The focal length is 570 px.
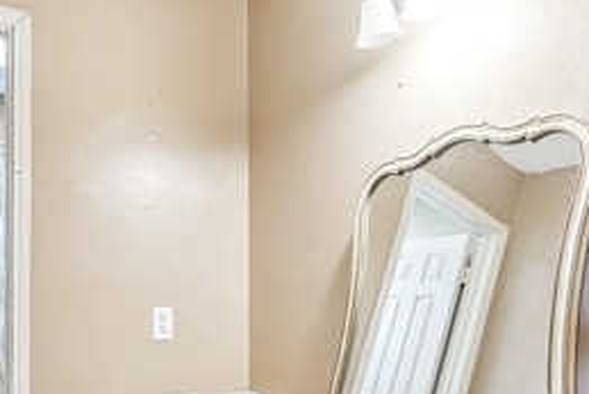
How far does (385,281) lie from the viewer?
1607 mm

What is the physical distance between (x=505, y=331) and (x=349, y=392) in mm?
486

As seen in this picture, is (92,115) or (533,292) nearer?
(533,292)

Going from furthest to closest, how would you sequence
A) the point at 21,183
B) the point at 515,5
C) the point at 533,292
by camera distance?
the point at 21,183
the point at 515,5
the point at 533,292

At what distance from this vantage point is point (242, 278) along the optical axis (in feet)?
7.39

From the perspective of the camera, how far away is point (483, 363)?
1.28 metres

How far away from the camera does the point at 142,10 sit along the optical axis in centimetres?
223

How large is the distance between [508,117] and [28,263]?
4.81 ft

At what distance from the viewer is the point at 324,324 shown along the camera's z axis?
186 centimetres

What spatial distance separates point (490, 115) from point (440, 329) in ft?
1.68

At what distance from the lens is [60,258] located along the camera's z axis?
6.13ft

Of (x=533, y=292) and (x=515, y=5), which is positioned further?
(x=515, y=5)

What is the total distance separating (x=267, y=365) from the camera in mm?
2093

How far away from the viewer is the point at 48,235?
6.11 ft

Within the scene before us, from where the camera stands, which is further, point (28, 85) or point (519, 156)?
point (28, 85)

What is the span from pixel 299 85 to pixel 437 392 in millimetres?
1192

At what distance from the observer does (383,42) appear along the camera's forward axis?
5.55 feet

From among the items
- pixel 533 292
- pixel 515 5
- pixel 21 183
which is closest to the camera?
pixel 533 292

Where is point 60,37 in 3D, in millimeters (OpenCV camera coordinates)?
(-840, -549, 2026)

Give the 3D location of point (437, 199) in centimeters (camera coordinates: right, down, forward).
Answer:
(34, 2, 153)

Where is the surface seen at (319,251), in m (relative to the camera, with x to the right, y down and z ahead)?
(0.07, 0.20, 1.93)

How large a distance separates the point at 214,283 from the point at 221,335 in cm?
21

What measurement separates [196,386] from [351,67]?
123 cm
